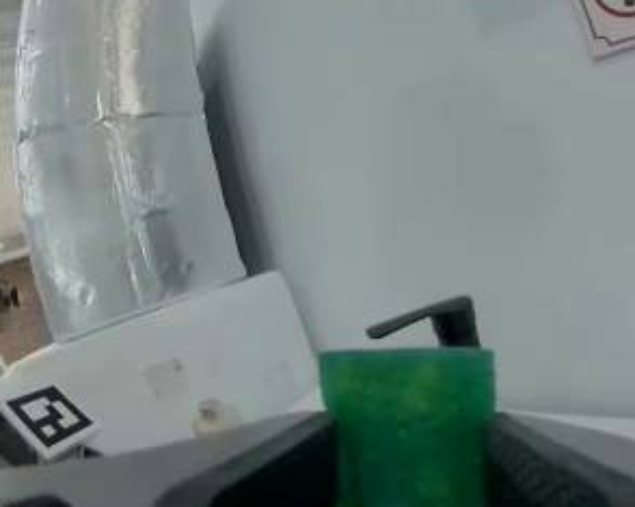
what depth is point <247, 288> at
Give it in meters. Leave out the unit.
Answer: 0.598
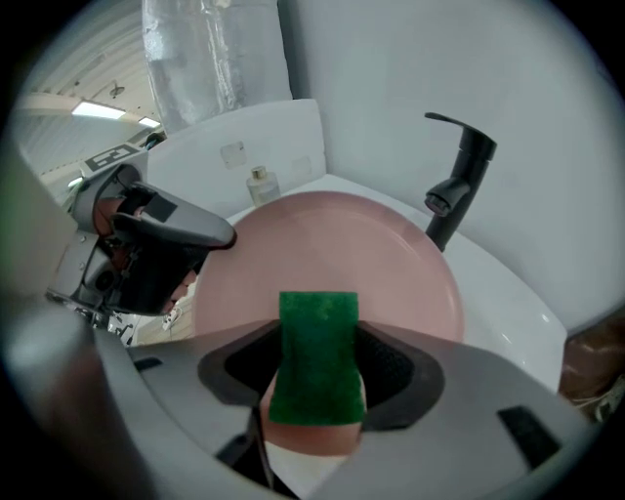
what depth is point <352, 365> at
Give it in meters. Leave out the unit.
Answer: 0.087
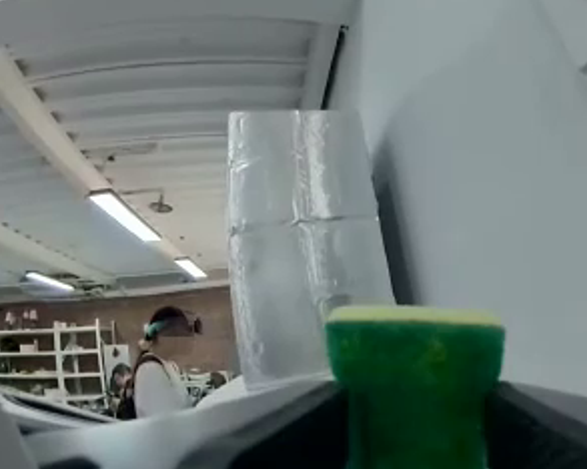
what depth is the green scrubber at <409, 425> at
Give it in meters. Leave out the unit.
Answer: 0.084
